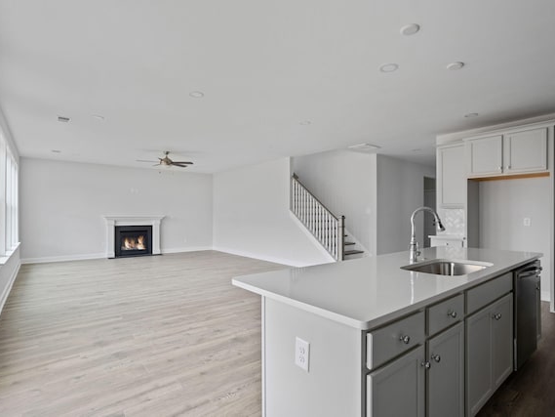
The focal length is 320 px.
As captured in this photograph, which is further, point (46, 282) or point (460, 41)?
point (46, 282)

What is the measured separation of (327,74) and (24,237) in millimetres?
8530

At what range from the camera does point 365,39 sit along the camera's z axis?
7.81 ft

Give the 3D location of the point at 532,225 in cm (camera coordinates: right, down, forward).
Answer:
(360, 23, 441)

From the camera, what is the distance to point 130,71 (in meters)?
3.07

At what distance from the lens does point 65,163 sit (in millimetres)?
8548

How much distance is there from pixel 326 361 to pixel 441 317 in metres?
0.65

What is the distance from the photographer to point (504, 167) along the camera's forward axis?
4140 mm

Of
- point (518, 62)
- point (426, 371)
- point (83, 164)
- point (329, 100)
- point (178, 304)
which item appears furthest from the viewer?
point (83, 164)

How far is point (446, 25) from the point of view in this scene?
218 centimetres

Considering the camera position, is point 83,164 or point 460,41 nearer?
point 460,41

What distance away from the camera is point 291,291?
5.16 feet

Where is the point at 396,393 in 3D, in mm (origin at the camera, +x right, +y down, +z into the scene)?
(489, 755, 1303)

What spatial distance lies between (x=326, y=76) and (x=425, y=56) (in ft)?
2.88

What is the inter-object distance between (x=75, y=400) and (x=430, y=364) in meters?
2.24

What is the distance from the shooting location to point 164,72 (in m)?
3.08

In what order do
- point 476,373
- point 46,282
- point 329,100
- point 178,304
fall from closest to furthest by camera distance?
point 476,373 → point 329,100 → point 178,304 → point 46,282

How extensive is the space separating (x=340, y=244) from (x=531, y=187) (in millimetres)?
3284

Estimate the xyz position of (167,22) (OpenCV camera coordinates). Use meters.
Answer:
(-0.76, -1.28, 2.25)

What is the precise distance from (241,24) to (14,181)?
7.05 metres

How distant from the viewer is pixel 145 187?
9.75m

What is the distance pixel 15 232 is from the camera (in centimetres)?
708

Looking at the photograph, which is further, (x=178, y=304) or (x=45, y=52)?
(x=178, y=304)
